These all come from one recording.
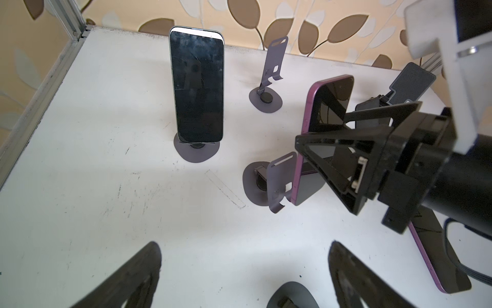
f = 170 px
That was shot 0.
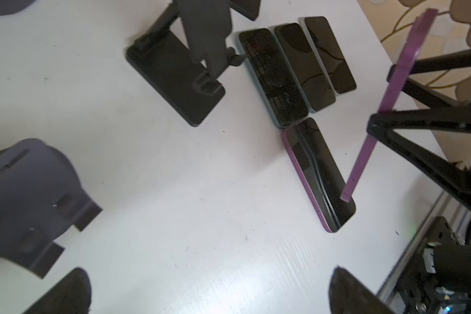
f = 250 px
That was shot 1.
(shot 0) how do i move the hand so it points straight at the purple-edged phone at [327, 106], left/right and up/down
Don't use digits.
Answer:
right: eighty-five millimetres; up: forty-nine millimetres
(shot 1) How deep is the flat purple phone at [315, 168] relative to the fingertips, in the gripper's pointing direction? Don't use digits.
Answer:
two hundred thirty-seven millimetres
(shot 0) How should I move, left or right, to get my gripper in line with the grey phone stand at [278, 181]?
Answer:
right
